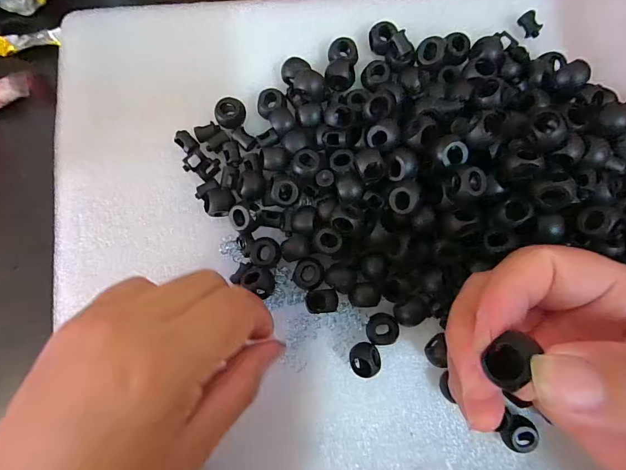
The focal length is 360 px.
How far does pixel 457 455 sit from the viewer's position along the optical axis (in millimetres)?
202

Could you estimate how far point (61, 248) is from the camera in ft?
0.71

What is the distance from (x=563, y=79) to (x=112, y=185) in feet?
0.85

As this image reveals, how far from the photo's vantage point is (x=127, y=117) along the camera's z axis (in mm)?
221

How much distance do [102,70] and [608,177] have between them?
11.41 inches

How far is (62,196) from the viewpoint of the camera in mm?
219

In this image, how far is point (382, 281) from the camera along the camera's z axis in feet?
0.65

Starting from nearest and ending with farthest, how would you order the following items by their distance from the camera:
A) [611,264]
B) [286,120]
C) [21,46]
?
[611,264] → [286,120] → [21,46]

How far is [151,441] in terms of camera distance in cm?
12.0

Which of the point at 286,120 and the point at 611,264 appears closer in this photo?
the point at 611,264

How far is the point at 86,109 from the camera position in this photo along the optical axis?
22.3cm

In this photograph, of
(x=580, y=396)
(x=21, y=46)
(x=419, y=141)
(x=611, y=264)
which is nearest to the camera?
(x=580, y=396)

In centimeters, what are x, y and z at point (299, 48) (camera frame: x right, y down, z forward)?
(-0.9, -11.7, 22.5)

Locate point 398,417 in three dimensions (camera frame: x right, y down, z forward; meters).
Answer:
(0.048, 0.102, 0.205)

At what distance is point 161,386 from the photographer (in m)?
0.12

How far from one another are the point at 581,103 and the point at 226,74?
0.651 ft

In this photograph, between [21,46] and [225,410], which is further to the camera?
[21,46]

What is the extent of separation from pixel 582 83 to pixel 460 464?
21.3 cm

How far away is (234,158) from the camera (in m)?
0.21

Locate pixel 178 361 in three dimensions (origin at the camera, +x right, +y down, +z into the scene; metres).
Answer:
(-0.046, 0.043, 0.124)

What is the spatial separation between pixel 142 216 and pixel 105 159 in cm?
4.2

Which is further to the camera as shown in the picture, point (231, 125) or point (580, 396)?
point (231, 125)

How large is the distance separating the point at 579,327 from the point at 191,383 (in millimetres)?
142
